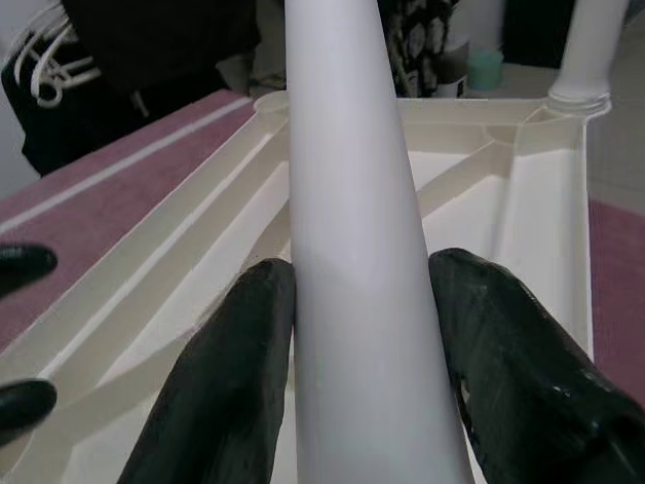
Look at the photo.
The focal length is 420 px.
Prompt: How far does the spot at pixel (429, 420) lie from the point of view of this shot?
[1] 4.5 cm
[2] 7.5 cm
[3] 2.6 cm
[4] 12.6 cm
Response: 2

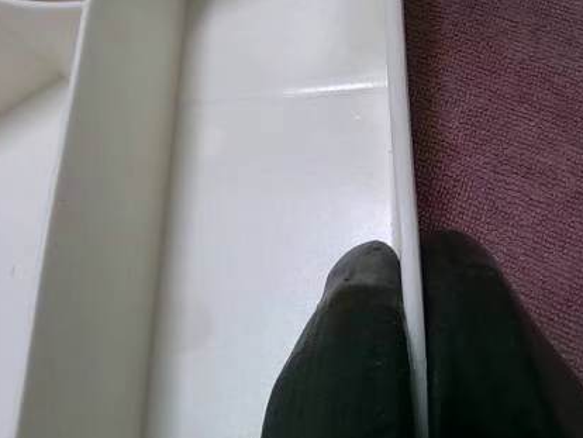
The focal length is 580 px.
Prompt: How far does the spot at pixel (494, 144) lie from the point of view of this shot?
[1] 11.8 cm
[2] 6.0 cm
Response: 1

